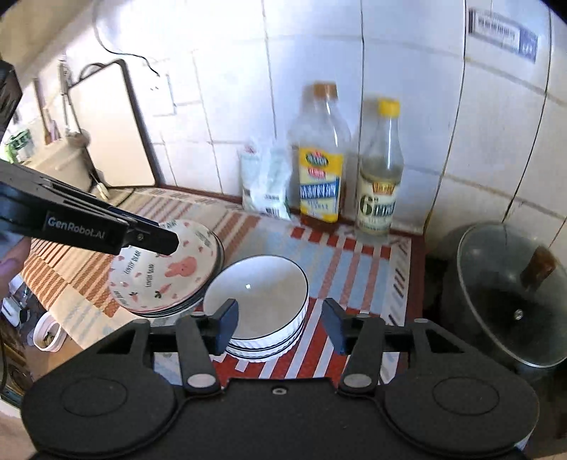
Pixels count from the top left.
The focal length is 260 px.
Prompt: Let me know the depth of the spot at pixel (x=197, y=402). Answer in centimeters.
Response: I'd estimate 5 cm.

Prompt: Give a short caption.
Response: A black gripper reaches toward stacked dishes on a kitchen counter by a tiled wall.

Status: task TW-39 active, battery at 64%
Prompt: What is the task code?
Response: TW-39

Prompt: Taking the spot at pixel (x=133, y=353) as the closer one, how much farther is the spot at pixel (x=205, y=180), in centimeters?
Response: Around 52 cm, I think.

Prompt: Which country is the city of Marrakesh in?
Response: Marrakesh is in Morocco.

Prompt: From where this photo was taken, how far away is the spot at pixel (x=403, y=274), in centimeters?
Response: That's 41 cm.

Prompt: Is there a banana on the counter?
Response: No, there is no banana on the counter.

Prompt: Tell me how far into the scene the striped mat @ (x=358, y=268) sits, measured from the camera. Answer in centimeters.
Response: Roughly 42 cm from the viewpoint.

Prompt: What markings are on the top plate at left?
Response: Reddish decorative designs

